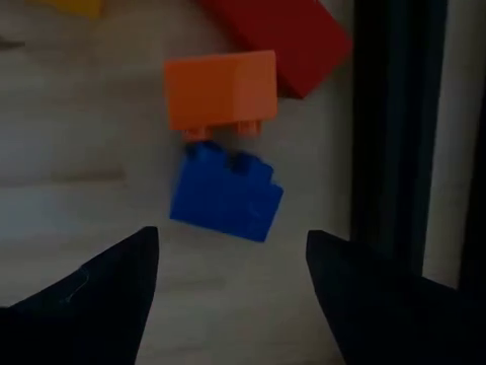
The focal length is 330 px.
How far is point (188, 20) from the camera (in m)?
0.118
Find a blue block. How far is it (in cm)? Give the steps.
Pixel: (226, 195)
Opposite edges: (179, 176), (278, 204)
Size in pixels = √((278 − 179)² + (204 − 176)²) = 103 px
Actual size ≈ 3.3 cm
Distance = focal length × actual size / size in pixels = 330 × 3.3 / 103 = 10.6 cm
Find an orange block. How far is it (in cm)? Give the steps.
Pixel: (219, 91)
Opposite edges: (166, 102), (277, 90)
Size in pixels = √((277 − 166)² + (102 − 90)²) = 112 px
Actual size ≈ 3.2 cm
Distance = focal length × actual size / size in pixels = 330 × 3.2 / 112 = 9.4 cm
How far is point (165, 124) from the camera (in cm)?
12.6
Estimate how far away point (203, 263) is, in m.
0.142
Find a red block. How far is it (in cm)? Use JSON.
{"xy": [285, 37], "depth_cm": 10.5}
